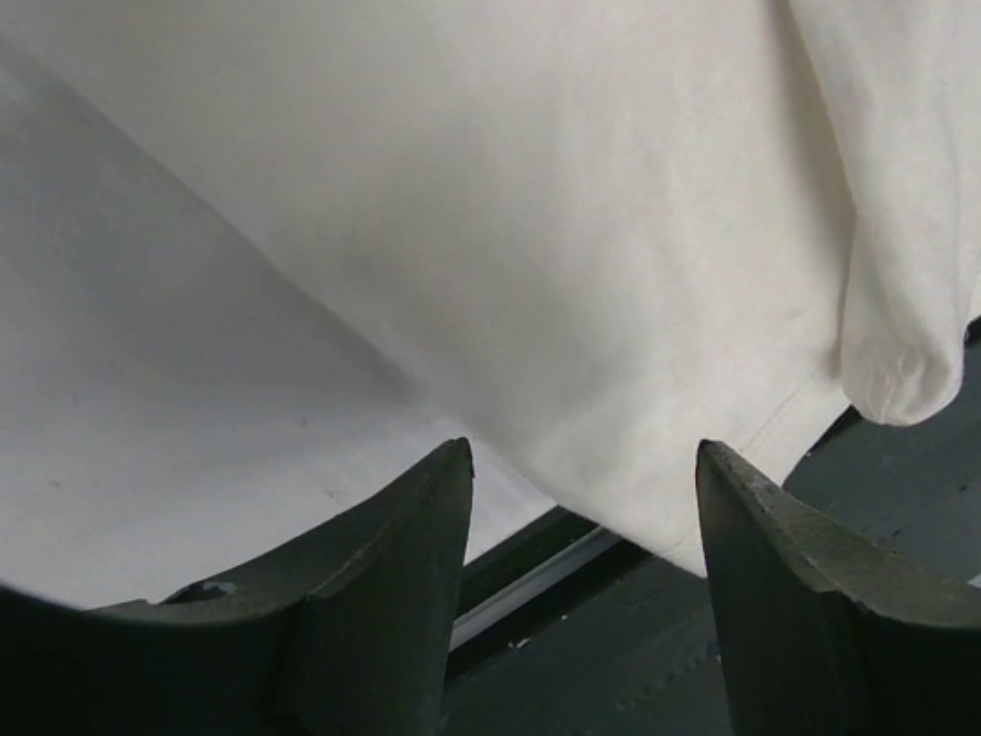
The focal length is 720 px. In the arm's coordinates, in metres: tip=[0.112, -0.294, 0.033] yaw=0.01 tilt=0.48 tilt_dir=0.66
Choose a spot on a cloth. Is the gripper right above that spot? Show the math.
Cloth: pixel (604, 196)
Where the gripper would land: (557, 412)
Gap right in the image ≈ 0.011 m
Gap up in the image ≈ 0.048 m
Image right, in the arm's axes = (cos(yaw), sin(yaw)) = (cos(0.01), sin(0.01)) = (1.000, 0.010)
Image up, in the arm's axes = (-sin(yaw), cos(yaw)) = (-0.010, 1.000)
Move = gap right × image right + gap up × image up = 0.011 × (1.000, 0.010) + 0.048 × (-0.010, 1.000) = (0.011, 0.048) m
New position = tip + move = (0.112, -0.294) + (0.011, 0.048) = (0.123, -0.246) m
Distance to move = √(0.011² + 0.048²) = 0.049 m
Lined up (within 0.02 m)? 0.049 ≥ 0.02, so no
